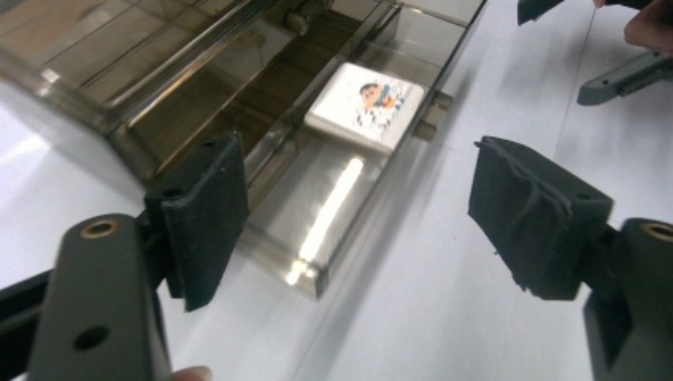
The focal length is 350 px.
Operator: What's the distance from my viewpoint to the point at pixel (365, 107)?
Robot: Around 0.206 m.
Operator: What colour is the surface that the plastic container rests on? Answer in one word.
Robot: White
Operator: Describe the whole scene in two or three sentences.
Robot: A see-through, smoky plastic container with an open compartment sits on a pale surface, and a small white block with a colourful cartoon picture lies inside the compartment. Two dark gripper fingers reach in from the left and right edges. In the top right corner, part of a hand and other dark gripper-like parts can be seen.
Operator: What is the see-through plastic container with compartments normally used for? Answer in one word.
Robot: Storage
Operator: Tell which is farther away: point (192, 132) or the drawer at pixel (318, 230).
Robot: That would be the drawer at pixel (318, 230).
